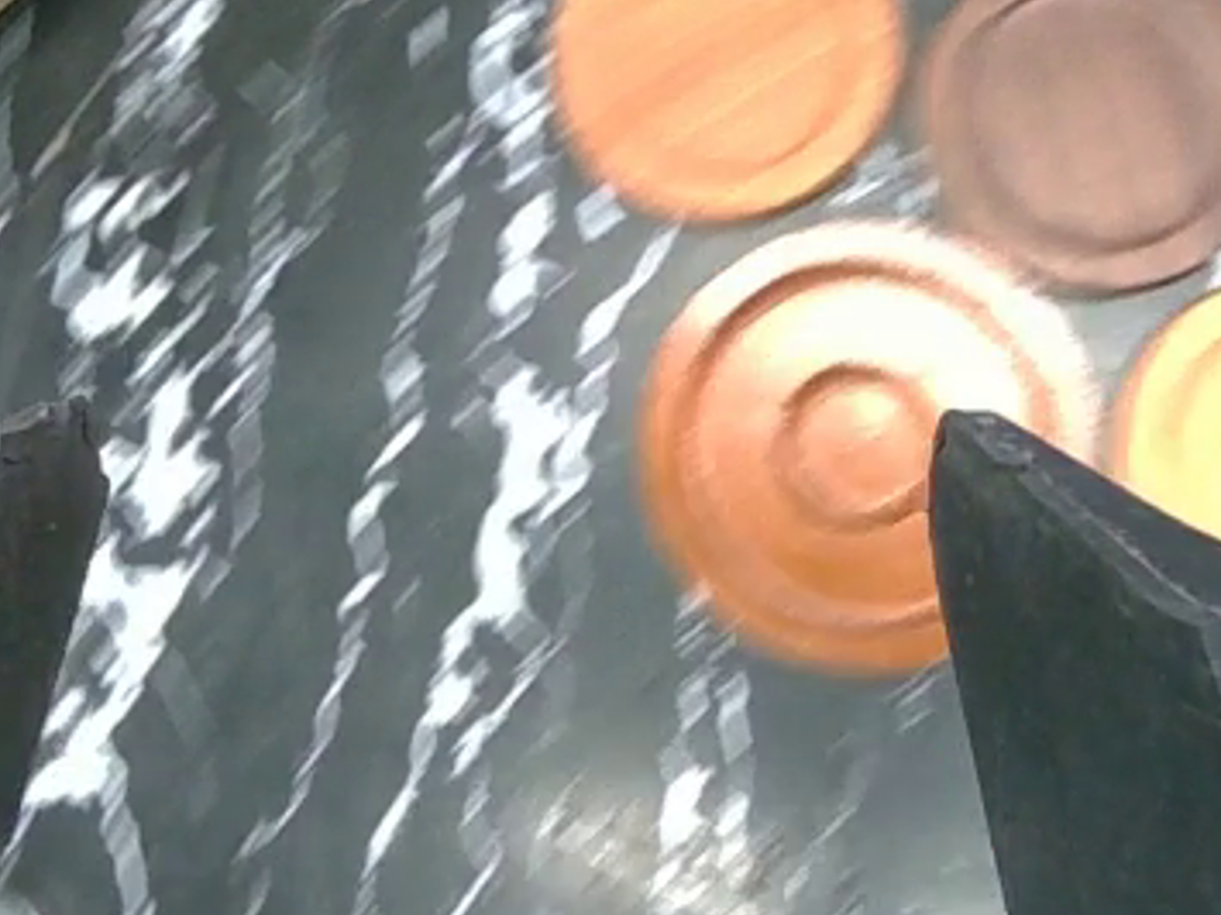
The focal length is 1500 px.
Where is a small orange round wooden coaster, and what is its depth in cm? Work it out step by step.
Pixel: (724, 60)
Edge pixels: (555, 48), (902, 48)
Size in the image = 902 − 555 = 347 px
Physical size ≈ 9.1 cm
Depth = focal length × physical size / size in the image = 1500 × 9.1 / 347 = 39.3 cm
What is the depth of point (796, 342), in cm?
37.4
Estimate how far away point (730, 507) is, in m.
0.371
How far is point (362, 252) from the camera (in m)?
0.407
